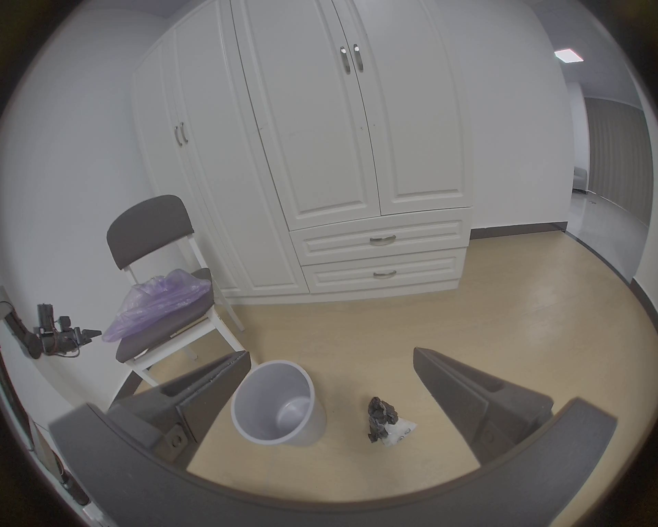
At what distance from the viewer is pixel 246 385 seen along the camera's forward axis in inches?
16.43

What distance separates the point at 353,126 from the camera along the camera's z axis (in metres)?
0.52

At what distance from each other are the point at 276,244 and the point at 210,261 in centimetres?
48.7

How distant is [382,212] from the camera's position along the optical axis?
2.216 ft

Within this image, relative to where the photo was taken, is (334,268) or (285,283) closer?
(334,268)

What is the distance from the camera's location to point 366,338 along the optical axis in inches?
28.65

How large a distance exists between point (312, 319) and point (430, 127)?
0.98 meters

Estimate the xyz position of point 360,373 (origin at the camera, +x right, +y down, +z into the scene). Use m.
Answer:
(0.116, 0.409, 0.597)

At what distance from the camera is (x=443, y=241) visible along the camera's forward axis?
27.10 inches

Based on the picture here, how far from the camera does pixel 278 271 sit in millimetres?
910

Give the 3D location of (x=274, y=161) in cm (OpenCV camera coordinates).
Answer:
(-21.5, -40.1, 62.0)

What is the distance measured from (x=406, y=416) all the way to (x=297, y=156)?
3.192 feet

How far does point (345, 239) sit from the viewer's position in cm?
75.5

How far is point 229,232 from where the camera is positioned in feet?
2.69

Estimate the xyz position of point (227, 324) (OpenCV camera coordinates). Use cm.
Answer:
(-63.2, 37.7, 98.0)

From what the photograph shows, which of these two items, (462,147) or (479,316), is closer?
(462,147)

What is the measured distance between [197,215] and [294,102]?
0.72 metres

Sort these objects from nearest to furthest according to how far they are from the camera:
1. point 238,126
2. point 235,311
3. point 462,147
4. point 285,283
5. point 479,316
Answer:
point 462,147, point 238,126, point 479,316, point 285,283, point 235,311

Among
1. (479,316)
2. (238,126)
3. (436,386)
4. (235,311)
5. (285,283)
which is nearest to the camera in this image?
(436,386)

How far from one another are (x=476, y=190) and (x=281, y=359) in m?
1.62

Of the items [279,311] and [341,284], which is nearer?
[341,284]

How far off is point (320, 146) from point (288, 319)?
83.7cm

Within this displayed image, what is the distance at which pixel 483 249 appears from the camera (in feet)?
3.44
